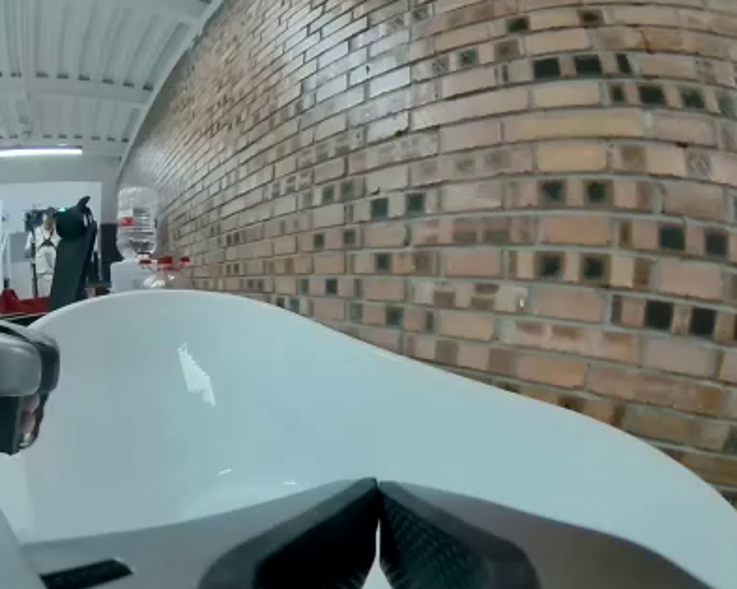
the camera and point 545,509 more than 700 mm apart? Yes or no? No.
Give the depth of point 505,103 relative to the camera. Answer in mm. The camera is 444 mm from point 505,103.
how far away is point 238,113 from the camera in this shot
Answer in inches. It's 39.8 in away.
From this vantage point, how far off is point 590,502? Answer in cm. I'd estimate 27.9 cm.
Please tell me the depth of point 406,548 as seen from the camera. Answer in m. Depth: 0.071 m.
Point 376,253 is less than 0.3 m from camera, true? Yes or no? No.
